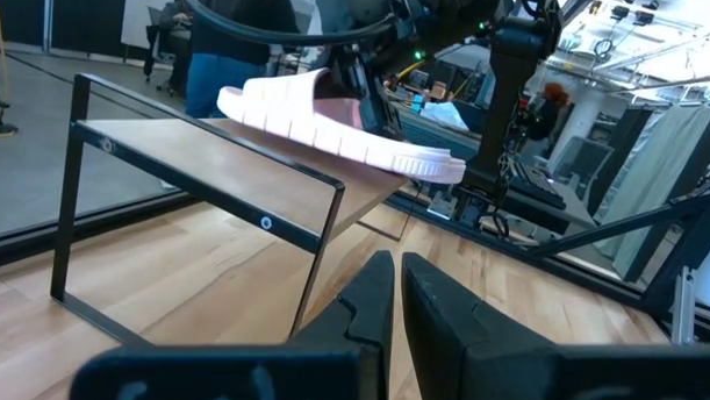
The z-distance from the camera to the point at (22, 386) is 23 cm.
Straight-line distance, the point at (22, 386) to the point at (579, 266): 78 cm.
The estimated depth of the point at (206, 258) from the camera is 41 cm.
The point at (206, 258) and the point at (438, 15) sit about 33 cm from each other.
